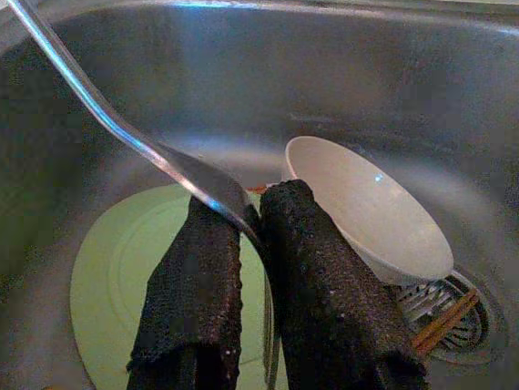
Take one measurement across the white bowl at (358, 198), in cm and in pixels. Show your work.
True size: about 15.6 cm
Edge pixels: (299, 136), (435, 279)
Size in the image = sqrt((435 - 299)^2 + (279 - 136)^2) = 197 px
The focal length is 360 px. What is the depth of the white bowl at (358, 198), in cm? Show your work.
Distance from the camera = focal length * true size / size in the image = 360 * 15.6 / 197 = 28.5 cm
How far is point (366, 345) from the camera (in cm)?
5.4
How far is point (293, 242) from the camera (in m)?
0.07
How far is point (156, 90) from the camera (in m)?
0.36
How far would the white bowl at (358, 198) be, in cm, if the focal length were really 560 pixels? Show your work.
Distance from the camera = focal length * true size / size in the image = 560 * 15.6 / 197 = 44.3 cm
